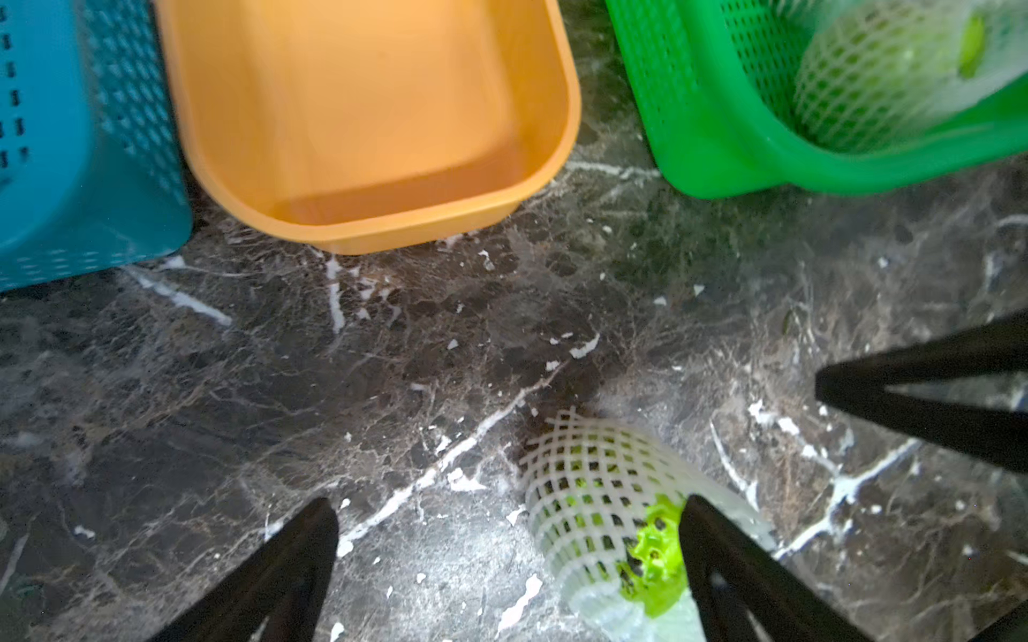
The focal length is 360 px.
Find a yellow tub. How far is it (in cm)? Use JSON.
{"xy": [376, 123], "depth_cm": 21.1}
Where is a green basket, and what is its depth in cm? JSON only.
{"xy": [712, 54], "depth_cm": 13.8}
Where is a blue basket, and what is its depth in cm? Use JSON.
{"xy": [94, 208], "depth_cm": 11.6}
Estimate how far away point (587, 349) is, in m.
0.217
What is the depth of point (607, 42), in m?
0.246
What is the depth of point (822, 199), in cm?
25.6
